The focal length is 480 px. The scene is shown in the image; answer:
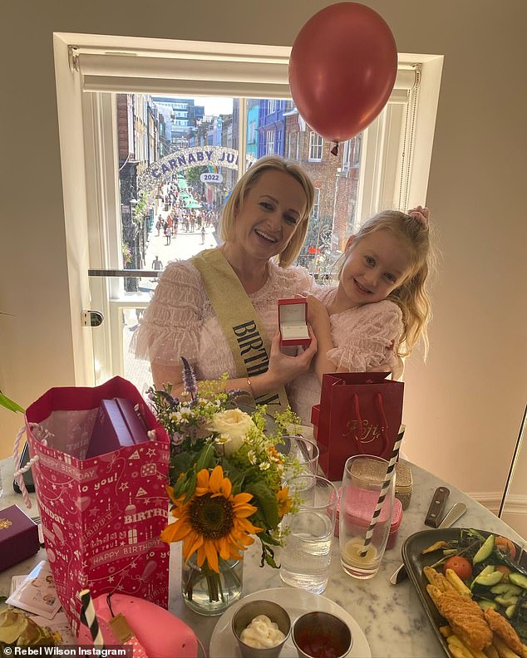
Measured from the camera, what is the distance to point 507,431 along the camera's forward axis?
7.07 feet

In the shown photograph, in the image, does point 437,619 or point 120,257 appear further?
point 120,257

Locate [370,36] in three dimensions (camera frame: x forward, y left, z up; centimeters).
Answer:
(121, -27, 74)

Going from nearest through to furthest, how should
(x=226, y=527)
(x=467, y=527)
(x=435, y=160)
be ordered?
(x=226, y=527), (x=467, y=527), (x=435, y=160)

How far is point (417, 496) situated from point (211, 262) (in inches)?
37.4

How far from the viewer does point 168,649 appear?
557 mm

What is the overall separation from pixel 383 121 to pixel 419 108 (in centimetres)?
18

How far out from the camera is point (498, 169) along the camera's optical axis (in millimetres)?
1876

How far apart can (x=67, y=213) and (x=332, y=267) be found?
115 cm

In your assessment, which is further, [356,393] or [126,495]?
[356,393]

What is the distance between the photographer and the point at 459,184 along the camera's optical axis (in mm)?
1879

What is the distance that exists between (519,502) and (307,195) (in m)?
1.69

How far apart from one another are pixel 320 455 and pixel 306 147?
4.99 feet

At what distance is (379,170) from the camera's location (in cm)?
217

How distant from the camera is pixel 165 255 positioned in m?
2.21

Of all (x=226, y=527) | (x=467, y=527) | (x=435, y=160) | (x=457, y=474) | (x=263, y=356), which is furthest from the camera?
(x=457, y=474)

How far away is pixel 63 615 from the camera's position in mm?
693

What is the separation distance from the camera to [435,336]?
6.60 ft

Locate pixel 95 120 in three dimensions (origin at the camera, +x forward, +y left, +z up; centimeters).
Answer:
(201, 71, 88)

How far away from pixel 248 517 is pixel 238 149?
1.82m

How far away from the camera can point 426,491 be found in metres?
1.05

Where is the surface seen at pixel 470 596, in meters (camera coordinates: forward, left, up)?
(0.73, -0.32, -0.41)

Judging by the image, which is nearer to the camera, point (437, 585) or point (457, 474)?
point (437, 585)
